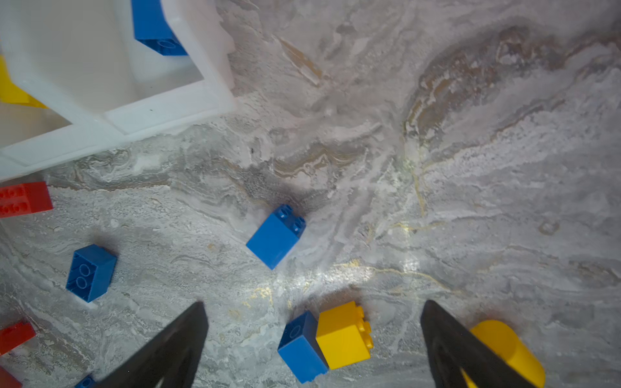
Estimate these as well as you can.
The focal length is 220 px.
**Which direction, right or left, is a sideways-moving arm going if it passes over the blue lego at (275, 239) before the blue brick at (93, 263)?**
left

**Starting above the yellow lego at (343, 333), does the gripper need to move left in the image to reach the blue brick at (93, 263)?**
yes

